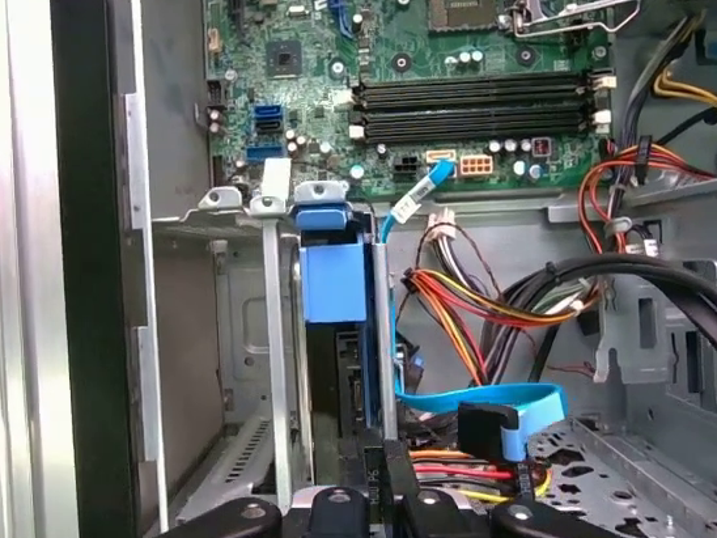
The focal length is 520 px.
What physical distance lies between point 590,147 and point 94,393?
291 mm

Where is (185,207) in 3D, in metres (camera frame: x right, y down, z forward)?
(-0.091, -0.032, 0.268)

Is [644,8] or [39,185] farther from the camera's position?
[39,185]

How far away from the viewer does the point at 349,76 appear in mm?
311

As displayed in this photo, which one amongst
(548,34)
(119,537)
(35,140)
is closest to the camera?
(119,537)

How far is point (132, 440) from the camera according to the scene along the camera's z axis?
16.3 cm

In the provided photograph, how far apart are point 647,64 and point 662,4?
35 millimetres

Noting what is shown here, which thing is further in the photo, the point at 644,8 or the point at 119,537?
the point at 644,8

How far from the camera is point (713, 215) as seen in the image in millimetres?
229

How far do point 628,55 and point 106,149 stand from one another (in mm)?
308

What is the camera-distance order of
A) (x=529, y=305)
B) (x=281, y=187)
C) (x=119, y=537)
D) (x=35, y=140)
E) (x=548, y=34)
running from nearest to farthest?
(x=119, y=537) < (x=281, y=187) < (x=529, y=305) < (x=548, y=34) < (x=35, y=140)

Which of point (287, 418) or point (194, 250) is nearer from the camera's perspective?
point (287, 418)

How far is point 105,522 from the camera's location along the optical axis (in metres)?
0.161

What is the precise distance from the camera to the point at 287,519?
10.9cm

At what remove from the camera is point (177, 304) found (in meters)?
0.251

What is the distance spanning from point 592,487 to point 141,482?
0.199 m

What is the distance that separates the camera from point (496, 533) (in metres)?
0.104

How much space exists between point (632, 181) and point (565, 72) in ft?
0.244

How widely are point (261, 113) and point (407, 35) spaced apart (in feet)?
0.329

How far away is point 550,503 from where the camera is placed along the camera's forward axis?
0.768 ft

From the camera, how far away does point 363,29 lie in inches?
12.25

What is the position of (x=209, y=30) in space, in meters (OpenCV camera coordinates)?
(-0.091, -0.146, 0.310)

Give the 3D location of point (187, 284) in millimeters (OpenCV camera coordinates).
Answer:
(-90, 8, 270)
